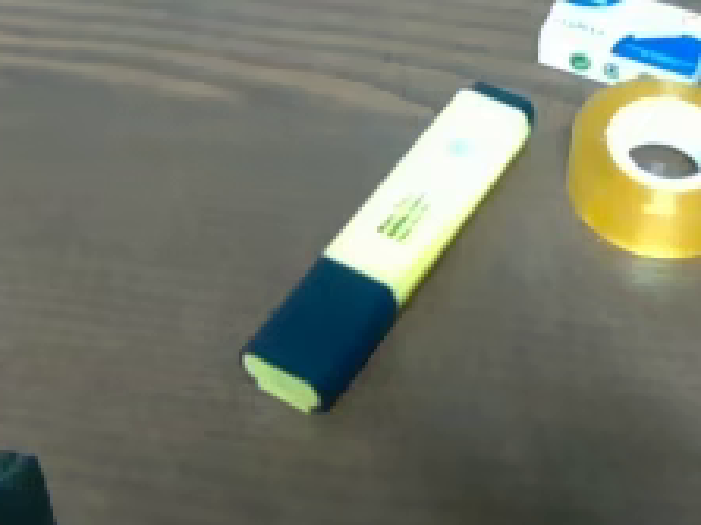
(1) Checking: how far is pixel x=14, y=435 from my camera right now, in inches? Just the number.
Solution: 10.3
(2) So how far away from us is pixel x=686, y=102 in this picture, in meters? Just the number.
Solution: 0.289
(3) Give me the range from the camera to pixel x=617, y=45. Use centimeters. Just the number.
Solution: 31.3
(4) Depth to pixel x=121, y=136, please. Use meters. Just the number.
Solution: 0.320
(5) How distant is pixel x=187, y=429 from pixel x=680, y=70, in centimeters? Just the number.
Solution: 17.9
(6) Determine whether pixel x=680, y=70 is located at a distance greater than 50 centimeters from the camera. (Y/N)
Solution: N.
